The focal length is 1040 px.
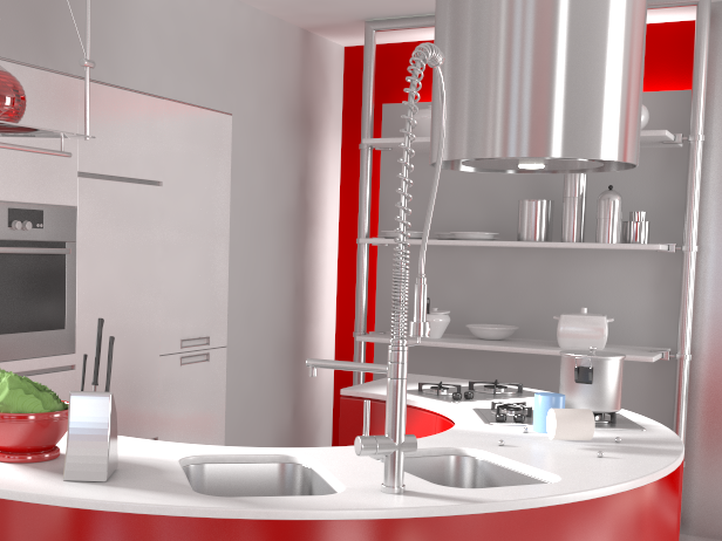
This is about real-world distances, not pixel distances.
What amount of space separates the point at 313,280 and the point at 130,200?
6.08 feet

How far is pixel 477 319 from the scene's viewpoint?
5.77 meters

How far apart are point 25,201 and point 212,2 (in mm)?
1649

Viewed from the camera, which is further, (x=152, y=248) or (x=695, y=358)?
(x=695, y=358)

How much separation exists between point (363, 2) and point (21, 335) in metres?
2.49

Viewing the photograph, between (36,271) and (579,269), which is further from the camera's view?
(579,269)

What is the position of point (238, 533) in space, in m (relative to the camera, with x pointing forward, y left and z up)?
(1.92, 0.23, -0.49)

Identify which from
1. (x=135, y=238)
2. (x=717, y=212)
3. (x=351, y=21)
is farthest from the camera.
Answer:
(x=351, y=21)

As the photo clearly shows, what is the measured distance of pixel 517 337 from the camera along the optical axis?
5677 millimetres

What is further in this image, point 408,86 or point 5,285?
point 408,86

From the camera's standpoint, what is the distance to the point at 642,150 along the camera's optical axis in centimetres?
542

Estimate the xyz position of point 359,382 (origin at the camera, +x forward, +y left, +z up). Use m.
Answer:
(5.68, 0.01, -0.61)

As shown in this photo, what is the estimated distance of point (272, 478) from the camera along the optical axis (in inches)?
96.1

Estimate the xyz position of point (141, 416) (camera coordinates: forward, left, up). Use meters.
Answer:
(4.58, 0.99, -0.65)

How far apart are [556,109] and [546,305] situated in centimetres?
265

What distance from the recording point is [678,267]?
17.6 feet

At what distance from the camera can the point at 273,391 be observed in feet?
18.8

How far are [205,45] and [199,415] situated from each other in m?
1.79

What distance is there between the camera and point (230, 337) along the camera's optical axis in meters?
5.28

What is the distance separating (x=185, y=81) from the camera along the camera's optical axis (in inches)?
190

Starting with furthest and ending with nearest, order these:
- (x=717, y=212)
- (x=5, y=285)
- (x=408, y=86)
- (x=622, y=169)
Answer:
(x=408, y=86) > (x=717, y=212) > (x=5, y=285) > (x=622, y=169)

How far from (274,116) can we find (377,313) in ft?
4.16

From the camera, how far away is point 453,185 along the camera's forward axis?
19.1ft
